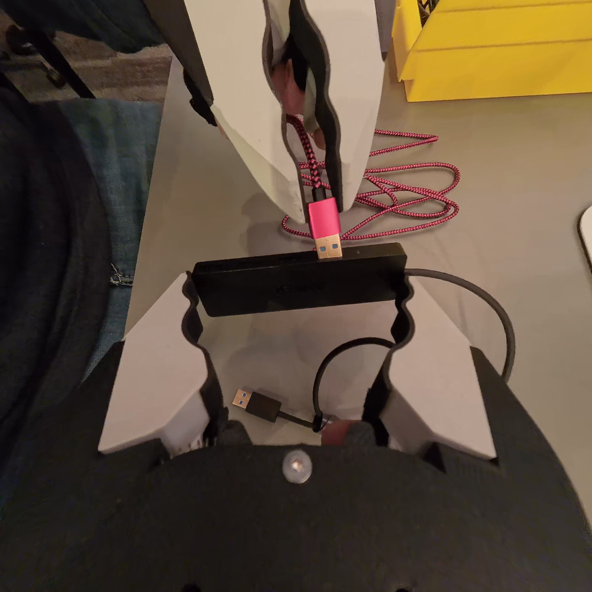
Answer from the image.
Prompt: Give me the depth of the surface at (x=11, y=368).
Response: From the lens, the surface at (x=11, y=368) is about 191 millimeters away.

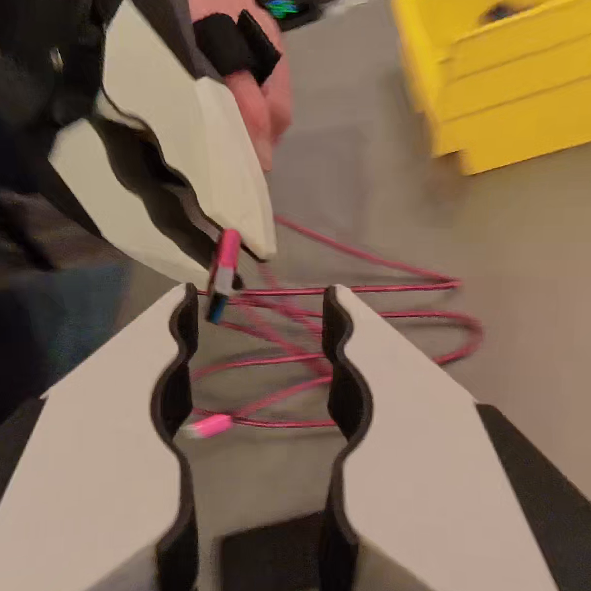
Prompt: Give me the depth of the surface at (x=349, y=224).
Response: From the lens, the surface at (x=349, y=224) is about 399 millimeters away.

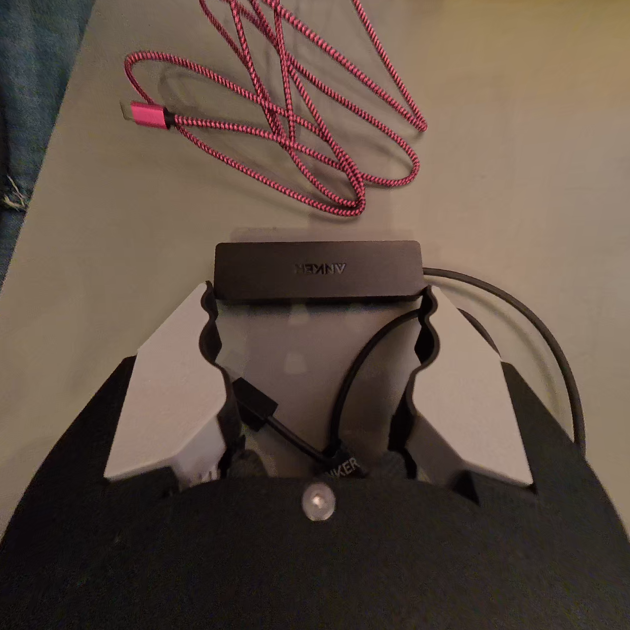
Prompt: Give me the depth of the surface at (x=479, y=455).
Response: From the lens, the surface at (x=479, y=455) is about 61 millimeters away.

